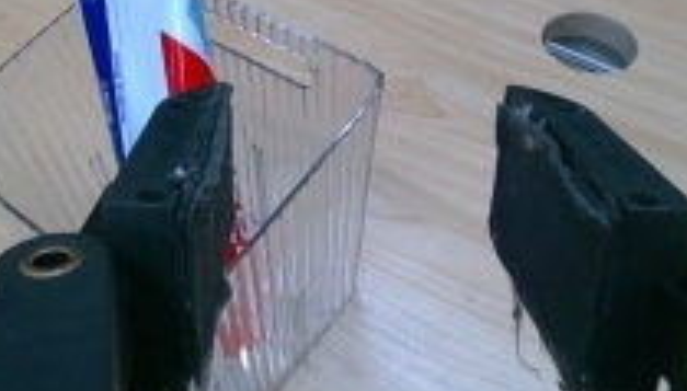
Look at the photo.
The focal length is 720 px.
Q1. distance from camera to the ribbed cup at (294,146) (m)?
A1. It's 0.260 metres away.

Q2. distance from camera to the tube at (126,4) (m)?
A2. It's 0.216 metres away.

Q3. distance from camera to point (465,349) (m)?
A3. It's 0.282 metres away.

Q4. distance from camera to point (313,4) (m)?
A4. It's 0.408 metres away.

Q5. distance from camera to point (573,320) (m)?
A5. It's 0.084 metres away.

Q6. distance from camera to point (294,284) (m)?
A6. It's 0.224 metres away.

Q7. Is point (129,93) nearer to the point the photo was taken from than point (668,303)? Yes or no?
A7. no

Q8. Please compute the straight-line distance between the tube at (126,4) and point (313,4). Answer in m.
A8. approx 0.205 metres

